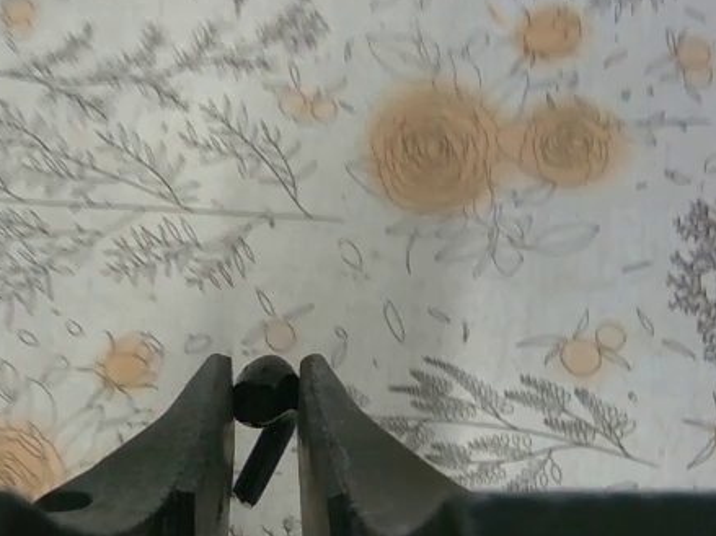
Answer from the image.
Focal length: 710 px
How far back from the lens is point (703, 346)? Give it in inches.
Depth: 8.7 inches.
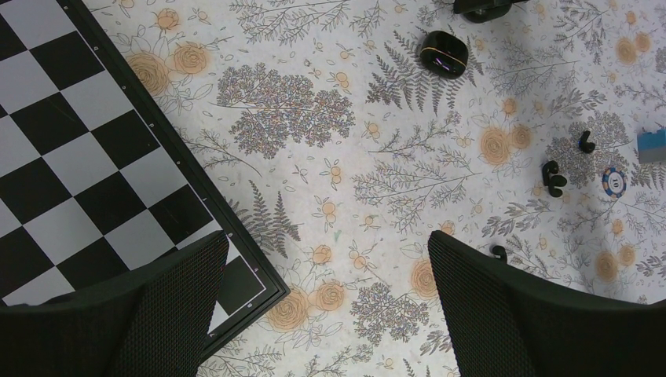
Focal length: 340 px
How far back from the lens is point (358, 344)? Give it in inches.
Depth: 12.6 inches.
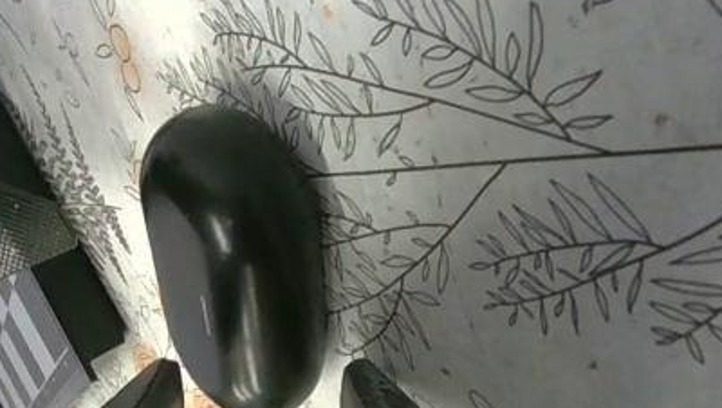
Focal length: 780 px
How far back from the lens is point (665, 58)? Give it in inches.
Depth: 3.4 inches.
